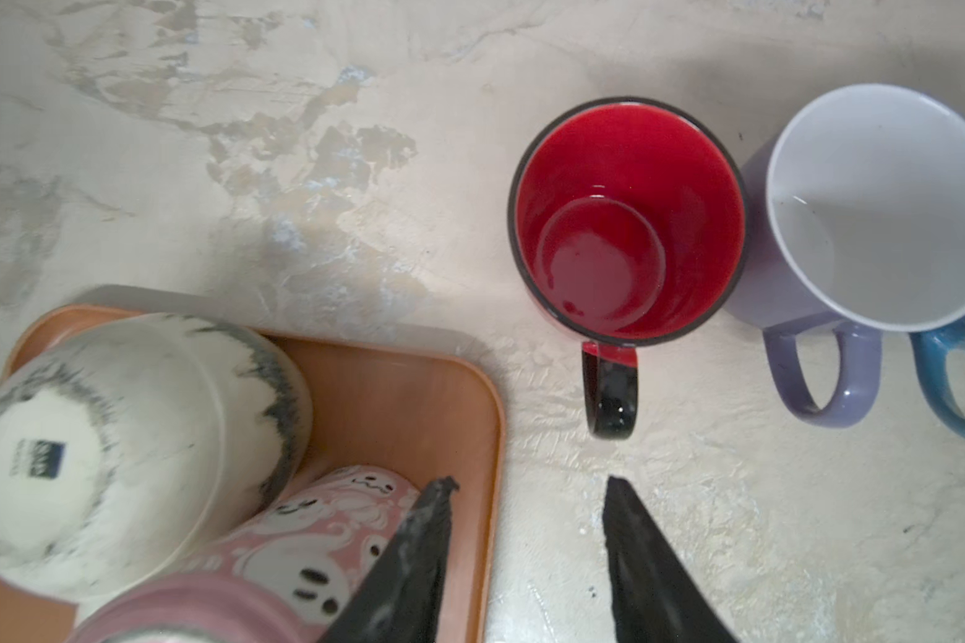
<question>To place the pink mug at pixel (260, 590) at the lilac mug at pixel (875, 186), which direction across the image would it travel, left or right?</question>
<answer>Right</answer>
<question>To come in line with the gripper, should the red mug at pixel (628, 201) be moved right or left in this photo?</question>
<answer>Left</answer>
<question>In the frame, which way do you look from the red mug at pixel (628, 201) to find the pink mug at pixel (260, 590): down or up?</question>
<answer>Down</answer>
